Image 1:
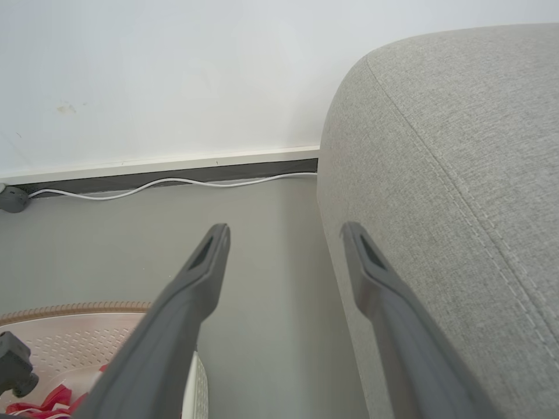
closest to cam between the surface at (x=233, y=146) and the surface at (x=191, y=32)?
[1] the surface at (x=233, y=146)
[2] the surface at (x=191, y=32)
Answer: [2] the surface at (x=191, y=32)
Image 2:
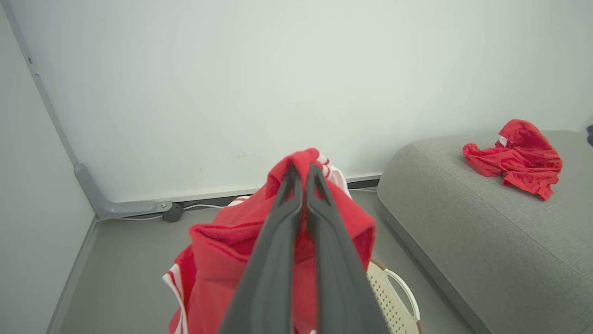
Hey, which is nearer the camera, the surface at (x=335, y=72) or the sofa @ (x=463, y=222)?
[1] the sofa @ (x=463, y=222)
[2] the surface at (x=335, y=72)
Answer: [1] the sofa @ (x=463, y=222)
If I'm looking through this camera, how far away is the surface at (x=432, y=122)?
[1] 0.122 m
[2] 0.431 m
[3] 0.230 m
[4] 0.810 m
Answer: [4] 0.810 m
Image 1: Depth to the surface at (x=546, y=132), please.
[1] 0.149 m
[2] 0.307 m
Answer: [1] 0.149 m
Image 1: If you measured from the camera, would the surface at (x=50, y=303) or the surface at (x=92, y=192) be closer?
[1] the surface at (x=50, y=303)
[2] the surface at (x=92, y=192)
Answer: [1] the surface at (x=50, y=303)
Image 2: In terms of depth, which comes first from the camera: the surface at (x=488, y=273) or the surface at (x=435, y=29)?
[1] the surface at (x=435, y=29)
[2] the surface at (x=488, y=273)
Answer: [2] the surface at (x=488, y=273)
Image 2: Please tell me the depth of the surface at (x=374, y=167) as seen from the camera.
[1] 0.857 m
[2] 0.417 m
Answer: [1] 0.857 m
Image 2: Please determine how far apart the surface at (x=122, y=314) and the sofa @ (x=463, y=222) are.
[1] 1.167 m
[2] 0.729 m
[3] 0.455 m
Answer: [2] 0.729 m
